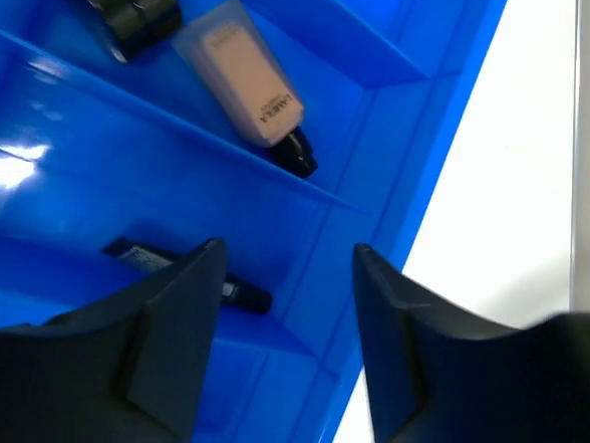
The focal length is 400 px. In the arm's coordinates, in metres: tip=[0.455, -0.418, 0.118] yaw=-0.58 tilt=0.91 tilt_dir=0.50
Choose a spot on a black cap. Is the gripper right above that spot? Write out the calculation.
Black cap: pixel (292, 154)
Spot straight below the gripper: (211, 218)
Gap right in the image ≈ 0.037 m
Gap up in the image ≈ 0.037 m
Image right, in the arm's axes = (cos(yaw), sin(yaw)) = (cos(-0.58), sin(-0.58)) = (0.836, -0.548)
Image up, in the arm's axes = (-sin(yaw), cos(yaw)) = (0.548, 0.836)
Move = gap right × image right + gap up × image up = 0.037 × (0.836, -0.548) + 0.037 × (0.548, 0.836) = (0.051, 0.011) m
New position = tip + move = (0.455, -0.418) + (0.051, 0.011) = (0.506, -0.407) m
Length of the move = √(0.051² + 0.011²) = 0.052 m
Lined up (within 0.02 m)? 0.052 ≥ 0.02, so no
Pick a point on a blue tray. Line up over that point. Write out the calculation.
Blue tray: pixel (104, 151)
Spot straight below the gripper: (211, 218)
Gap right in the image ≈ -0.054 m
Gap up in the image ≈ 0.038 m
Image right, in the arm's axes = (cos(yaw), sin(yaw)) = (cos(-0.58), sin(-0.58)) = (0.836, -0.548)
Image up, in the arm's axes = (-sin(yaw), cos(yaw)) = (0.548, 0.836)
Move = gap right × image right + gap up × image up = -0.054 × (0.836, -0.548) + 0.038 × (0.548, 0.836) = (-0.024, 0.061) m
New position = tip + move = (0.455, -0.418) + (-0.024, 0.061) = (0.431, -0.357) m
Length of the move = √((-0.024)² + 0.061²) = 0.066 m
Lined up before the move (within 0.02 m)? 0.066 ≥ 0.02, so no
